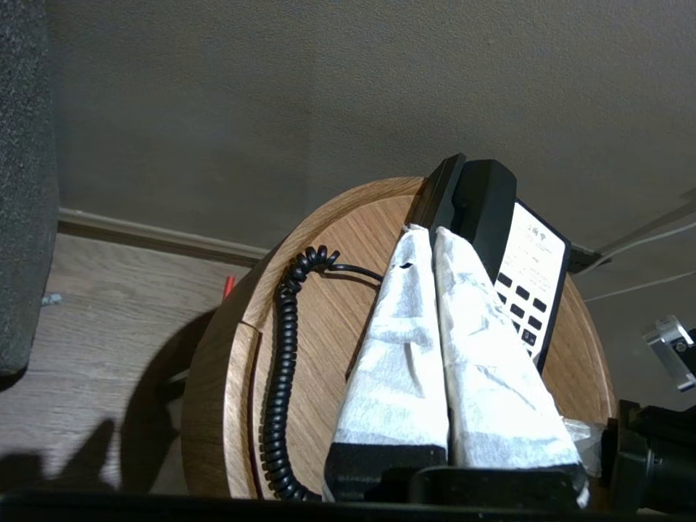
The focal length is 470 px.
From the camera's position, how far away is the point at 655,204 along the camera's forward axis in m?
0.66

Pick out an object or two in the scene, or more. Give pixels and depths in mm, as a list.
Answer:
- handset [484, 199]: 357 mm

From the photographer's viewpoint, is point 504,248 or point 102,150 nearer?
point 504,248

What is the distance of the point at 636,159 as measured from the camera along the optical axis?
556mm

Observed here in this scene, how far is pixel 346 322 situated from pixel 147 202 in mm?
494

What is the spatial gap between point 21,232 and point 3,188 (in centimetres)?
10.7

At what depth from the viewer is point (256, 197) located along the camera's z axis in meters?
0.70

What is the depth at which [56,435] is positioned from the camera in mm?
780

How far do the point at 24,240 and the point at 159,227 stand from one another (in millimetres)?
368

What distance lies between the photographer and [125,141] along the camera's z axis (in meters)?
0.58

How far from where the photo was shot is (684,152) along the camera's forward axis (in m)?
0.53

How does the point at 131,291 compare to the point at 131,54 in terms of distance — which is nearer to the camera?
the point at 131,54

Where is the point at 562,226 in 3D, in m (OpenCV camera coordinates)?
(0.352, -0.056, 0.742)

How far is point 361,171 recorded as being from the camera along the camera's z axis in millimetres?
621

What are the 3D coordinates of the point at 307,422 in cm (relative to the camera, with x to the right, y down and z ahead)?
(-2.7, 11.3, 33.3)

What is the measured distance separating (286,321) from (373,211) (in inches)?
5.17

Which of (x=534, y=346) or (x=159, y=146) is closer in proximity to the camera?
(x=534, y=346)

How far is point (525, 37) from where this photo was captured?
399 mm
